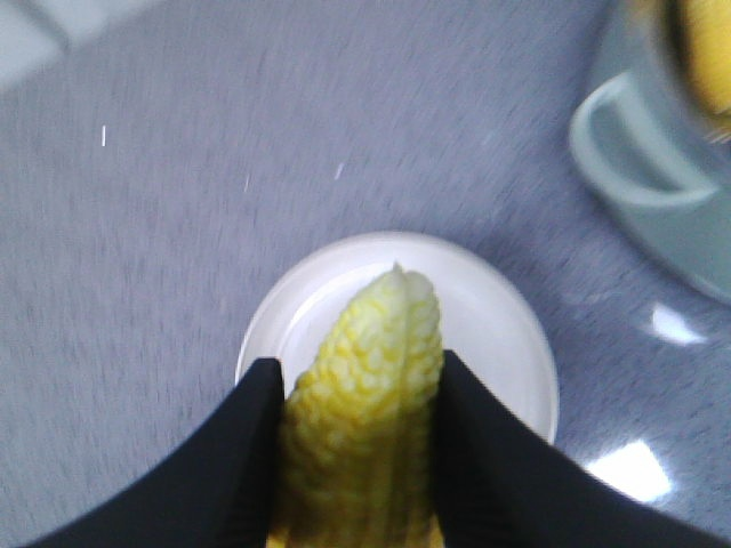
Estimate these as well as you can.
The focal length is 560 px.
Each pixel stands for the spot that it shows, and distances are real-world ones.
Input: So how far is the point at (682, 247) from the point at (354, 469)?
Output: around 27.9 cm
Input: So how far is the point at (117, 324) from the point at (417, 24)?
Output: around 33.3 cm
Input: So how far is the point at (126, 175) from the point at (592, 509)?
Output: around 47.0 cm
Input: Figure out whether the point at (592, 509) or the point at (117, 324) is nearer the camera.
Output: the point at (592, 509)
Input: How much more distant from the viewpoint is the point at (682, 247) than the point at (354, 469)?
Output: around 21.5 cm
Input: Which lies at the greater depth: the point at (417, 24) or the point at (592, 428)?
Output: the point at (417, 24)
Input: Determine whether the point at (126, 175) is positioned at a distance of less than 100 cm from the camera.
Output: yes
